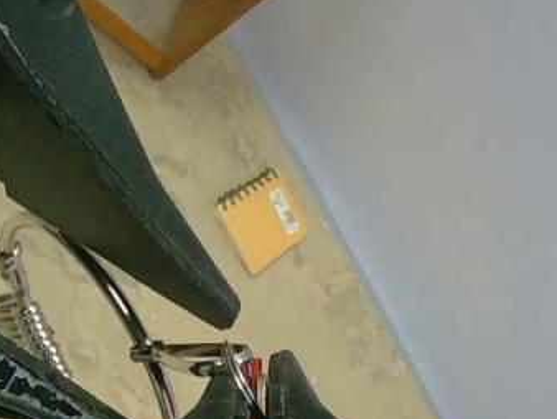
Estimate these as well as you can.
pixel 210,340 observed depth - 60.8 cm.
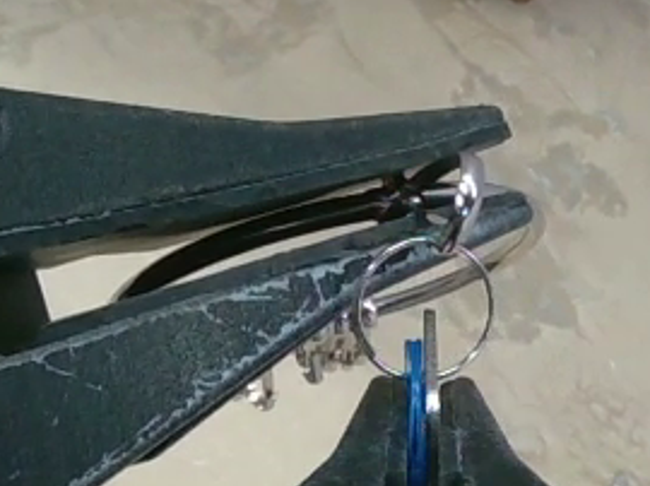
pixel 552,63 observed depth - 59.0 cm.
